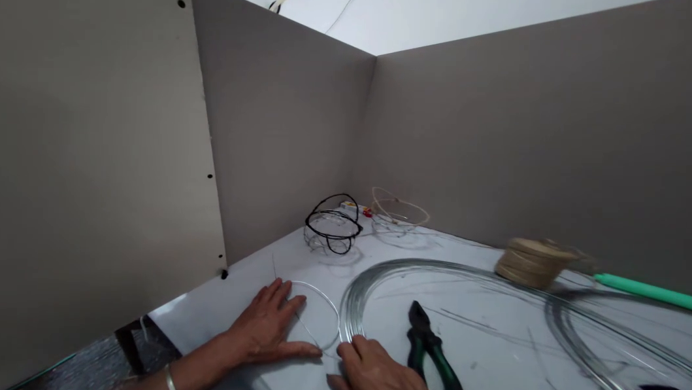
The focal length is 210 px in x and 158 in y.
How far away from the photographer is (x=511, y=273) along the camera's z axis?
602mm

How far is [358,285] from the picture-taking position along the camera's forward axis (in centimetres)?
47.2

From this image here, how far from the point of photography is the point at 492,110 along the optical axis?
3.037 ft

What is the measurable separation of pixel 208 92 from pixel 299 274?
0.477 meters

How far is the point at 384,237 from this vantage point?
0.697 metres

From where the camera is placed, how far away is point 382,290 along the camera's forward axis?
48.0 centimetres

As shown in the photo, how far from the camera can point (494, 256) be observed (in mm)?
696

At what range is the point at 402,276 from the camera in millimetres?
537

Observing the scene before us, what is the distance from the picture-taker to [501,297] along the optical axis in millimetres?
559

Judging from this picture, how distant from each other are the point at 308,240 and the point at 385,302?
0.219m

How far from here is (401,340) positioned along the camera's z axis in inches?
15.40

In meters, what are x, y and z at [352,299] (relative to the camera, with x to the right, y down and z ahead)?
(0.005, 0.259, 0.434)

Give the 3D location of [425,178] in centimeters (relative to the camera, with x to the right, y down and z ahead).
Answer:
(24.1, -7.6, 86.2)

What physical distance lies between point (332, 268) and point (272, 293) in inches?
6.48

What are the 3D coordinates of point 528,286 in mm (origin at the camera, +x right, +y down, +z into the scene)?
(337, 245, 609)

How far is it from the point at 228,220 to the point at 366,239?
41.7cm
